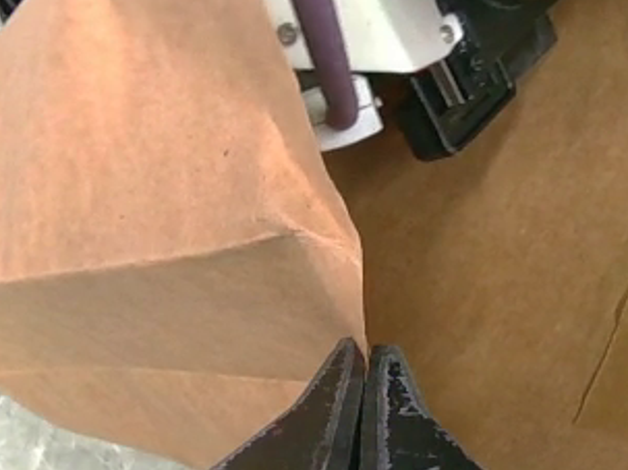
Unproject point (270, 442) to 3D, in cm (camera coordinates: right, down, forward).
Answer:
(-0.5, 2.5, 9.7)

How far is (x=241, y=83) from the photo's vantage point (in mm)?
146

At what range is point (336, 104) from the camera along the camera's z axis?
0.189 meters

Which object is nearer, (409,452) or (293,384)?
(409,452)

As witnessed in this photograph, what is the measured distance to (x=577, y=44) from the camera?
28.7cm

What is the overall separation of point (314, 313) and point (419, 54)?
3.92 inches

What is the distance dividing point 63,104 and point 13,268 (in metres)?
0.038

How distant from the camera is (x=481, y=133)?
0.295m

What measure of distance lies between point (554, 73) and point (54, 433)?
28.2 cm

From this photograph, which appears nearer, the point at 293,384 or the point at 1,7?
the point at 293,384

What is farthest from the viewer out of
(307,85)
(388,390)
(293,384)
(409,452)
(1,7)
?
(1,7)

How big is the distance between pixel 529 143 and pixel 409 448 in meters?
0.211

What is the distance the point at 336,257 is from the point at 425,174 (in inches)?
6.71

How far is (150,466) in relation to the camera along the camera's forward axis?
0.392 metres

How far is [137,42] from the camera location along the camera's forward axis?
162mm

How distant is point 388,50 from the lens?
21.0cm

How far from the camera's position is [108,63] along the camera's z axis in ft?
0.549

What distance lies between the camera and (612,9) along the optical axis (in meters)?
0.280

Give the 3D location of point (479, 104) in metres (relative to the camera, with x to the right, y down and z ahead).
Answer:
(0.056, -0.044, 0.271)

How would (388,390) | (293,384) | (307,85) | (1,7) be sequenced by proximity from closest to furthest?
(388,390) → (293,384) → (307,85) → (1,7)

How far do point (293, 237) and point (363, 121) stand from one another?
0.237 feet

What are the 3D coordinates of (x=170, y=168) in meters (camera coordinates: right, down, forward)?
(-0.026, -0.012, 0.156)
